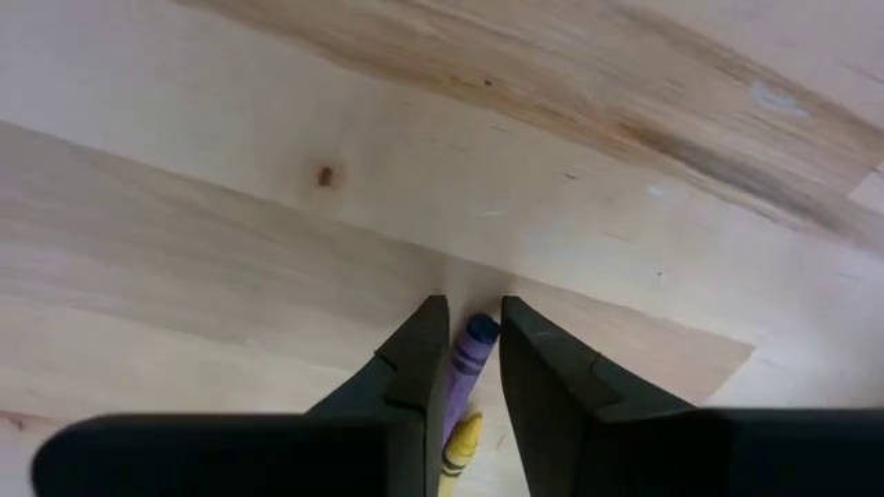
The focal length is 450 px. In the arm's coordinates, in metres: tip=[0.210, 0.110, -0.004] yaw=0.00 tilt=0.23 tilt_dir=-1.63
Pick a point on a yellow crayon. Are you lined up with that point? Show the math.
Yellow crayon: at (460, 442)
Spot straight below the gripper: (483, 321)
Offset right in the picture ≈ -0.004 m
Offset up in the picture ≈ -0.044 m
Picture right, in the arm's axes = (cos(yaw), sin(yaw)) = (cos(0.00), sin(0.00)) = (1.000, 0.000)
Picture up, in the arm's axes = (-sin(yaw), cos(yaw)) = (0.000, 1.000)
Move = offset right · picture right + offset up · picture up = -0.004 · (1.000, 0.000) + (-0.044) · (0.000, 1.000) = (-0.004, -0.044) m
Goal = tip + move = (0.210, 0.110) + (-0.004, -0.044) = (0.206, 0.066) m
Distance to move = √((-0.004)² + (-0.044)²) = 0.044 m
Lined up (within 0.02 m)? 0.044 ≥ 0.02, so no
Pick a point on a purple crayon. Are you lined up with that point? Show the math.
Purple crayon: at (467, 366)
Spot straight below the gripper: (483, 321)
Offset right in the picture ≈ -0.004 m
Offset up in the picture ≈ -0.012 m
Picture right, in the arm's axes = (cos(yaw), sin(yaw)) = (cos(0.00), sin(0.00)) = (1.000, 0.000)
Picture up, in the arm's axes = (-sin(yaw), cos(yaw)) = (0.000, 1.000)
Move = offset right · picture right + offset up · picture up = -0.004 · (1.000, 0.000) + (-0.012) · (0.000, 1.000) = (-0.004, -0.012) m
Goal = tip + move = (0.210, 0.110) + (-0.004, -0.012) = (0.206, 0.098) m
Distance to move = √((-0.004)² + (-0.012)²) = 0.013 m
Lined up (within 0.02 m)? 0.013 < 0.02, so yes
